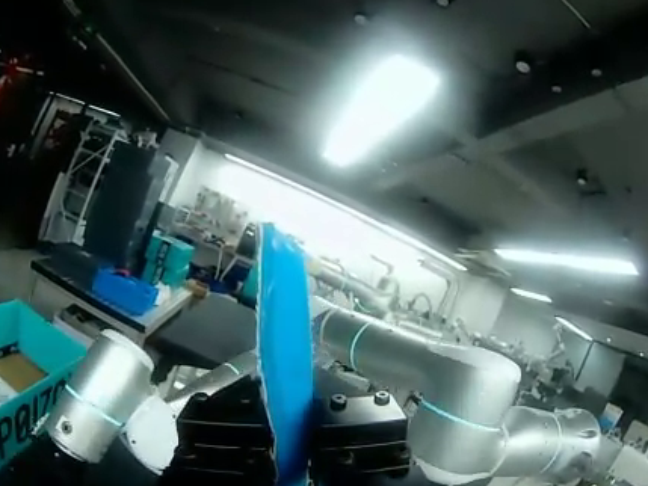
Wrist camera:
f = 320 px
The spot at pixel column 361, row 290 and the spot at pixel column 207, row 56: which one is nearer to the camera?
the spot at pixel column 361, row 290
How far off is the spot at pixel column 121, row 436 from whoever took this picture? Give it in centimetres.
32 cm
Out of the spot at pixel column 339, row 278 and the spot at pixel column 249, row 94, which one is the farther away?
the spot at pixel column 249, row 94
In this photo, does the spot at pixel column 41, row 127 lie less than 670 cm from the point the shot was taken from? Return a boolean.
true
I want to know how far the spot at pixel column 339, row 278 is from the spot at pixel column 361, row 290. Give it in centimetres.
11 cm
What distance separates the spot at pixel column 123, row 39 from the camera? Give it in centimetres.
236 cm
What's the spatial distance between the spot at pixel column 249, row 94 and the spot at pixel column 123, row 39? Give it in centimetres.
194 cm
